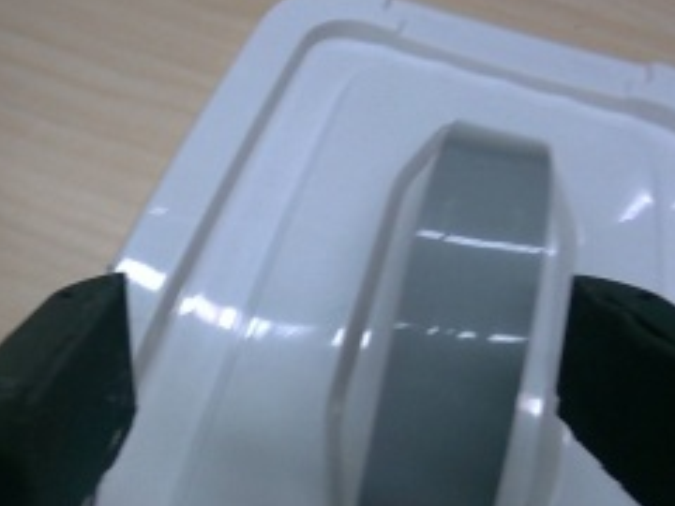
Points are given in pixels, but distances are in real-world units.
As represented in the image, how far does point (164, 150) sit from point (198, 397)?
80 millimetres

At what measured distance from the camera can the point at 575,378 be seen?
3.64 inches

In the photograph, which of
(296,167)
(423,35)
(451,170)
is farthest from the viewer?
(423,35)

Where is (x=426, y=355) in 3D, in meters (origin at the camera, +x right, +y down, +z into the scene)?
(0.016, 0.018, 0.111)

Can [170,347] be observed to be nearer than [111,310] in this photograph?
No

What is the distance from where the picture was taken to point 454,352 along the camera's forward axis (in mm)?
110

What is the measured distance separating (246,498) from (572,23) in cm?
21.4

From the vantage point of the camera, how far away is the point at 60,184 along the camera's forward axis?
0.172m

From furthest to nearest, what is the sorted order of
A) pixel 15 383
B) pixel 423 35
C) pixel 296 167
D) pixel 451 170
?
pixel 423 35, pixel 296 167, pixel 451 170, pixel 15 383

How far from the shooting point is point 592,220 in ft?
0.614

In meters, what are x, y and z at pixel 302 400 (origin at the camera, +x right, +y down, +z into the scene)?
(-0.009, 0.036, 0.148)

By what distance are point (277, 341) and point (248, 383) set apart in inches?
0.53

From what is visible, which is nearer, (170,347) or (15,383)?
(15,383)

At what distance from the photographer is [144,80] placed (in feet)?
0.655

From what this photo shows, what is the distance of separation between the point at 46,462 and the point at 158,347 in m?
0.089

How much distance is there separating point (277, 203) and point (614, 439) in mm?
113

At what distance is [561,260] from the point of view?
0.582ft

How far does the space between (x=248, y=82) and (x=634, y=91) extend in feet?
0.418

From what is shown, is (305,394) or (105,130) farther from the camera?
(105,130)

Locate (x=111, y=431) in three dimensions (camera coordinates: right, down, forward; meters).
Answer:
(-0.031, 0.024, 0.080)

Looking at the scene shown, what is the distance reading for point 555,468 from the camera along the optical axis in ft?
0.484

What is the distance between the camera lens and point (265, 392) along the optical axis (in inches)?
5.82

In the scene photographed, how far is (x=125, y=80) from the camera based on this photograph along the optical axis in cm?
19.8
